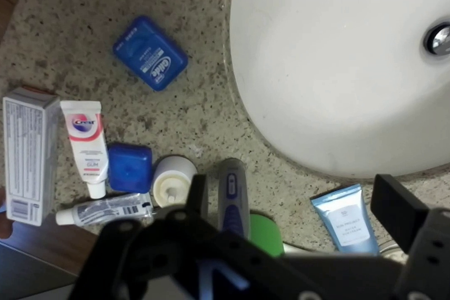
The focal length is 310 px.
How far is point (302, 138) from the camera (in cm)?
32.1
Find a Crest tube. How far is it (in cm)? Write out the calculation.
Position in the image: (86, 146)
Edge pixels: (80, 100), (102, 196)
Span in the image = √((102 − 80)² + (196 − 100)²) = 98 px
Real span ≈ 10.1 cm
Distance = focal length × real span / span in the image = 310 × 10.1 / 98 = 31.9 cm
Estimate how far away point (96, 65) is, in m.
0.268
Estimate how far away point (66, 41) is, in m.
0.258
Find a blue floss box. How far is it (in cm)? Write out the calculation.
Position in the image: (151, 53)
Edge pixels: (132, 72), (167, 35)
Span in the image = √((167 − 132)² + (72 − 35)²) = 51 px
Real span ≈ 4.2 cm
Distance = focal length × real span / span in the image = 310 × 4.2 / 51 = 25.5 cm
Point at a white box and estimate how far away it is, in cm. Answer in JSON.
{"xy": [26, 162], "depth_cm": 28.3}
